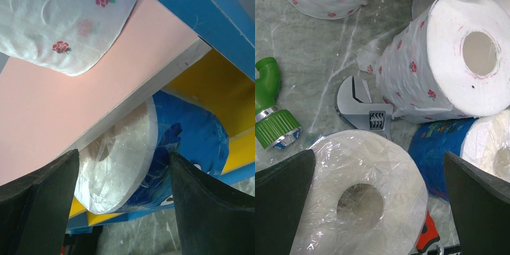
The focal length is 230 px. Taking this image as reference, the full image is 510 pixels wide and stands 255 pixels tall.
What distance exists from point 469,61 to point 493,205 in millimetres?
144

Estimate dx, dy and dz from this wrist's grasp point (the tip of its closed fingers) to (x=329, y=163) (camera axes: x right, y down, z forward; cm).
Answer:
(-3.2, 0.6, 0.5)

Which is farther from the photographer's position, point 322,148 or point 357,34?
point 357,34

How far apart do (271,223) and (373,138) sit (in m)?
0.09

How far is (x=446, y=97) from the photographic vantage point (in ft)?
0.60

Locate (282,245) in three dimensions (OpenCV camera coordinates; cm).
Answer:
(-4.6, 5.5, 10.6)

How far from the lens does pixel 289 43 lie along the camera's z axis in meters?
0.25

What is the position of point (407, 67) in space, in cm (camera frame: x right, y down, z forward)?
(2.2, -5.4, 20.6)

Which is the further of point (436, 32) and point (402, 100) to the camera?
point (402, 100)

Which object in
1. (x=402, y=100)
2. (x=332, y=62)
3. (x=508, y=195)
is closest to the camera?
(x=508, y=195)

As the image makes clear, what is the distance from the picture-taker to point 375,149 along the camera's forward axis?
0.17 m

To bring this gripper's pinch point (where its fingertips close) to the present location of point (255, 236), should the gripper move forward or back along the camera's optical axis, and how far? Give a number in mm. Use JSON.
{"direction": "back", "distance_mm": 66}

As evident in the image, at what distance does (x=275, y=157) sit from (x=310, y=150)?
11.4 centimetres

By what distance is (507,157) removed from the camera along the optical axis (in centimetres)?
21.9

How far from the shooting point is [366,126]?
26.4 centimetres

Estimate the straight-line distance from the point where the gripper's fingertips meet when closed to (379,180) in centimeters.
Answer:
2.8

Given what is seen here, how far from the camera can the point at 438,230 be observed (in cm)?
30.6

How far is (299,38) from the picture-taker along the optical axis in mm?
251

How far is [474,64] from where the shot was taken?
0.638 feet

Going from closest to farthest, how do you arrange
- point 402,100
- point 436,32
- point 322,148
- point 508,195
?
point 508,195 → point 322,148 → point 436,32 → point 402,100

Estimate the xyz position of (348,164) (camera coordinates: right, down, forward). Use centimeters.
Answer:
(-2.4, 2.6, 15.9)

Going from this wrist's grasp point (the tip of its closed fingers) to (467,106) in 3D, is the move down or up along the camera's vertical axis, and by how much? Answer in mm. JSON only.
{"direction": "up", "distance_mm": 36}

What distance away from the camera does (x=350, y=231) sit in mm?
159

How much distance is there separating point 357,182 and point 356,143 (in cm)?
2.7

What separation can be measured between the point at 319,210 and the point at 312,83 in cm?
15.0

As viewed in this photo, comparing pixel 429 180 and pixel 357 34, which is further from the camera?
pixel 357 34

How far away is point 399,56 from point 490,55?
0.270 feet
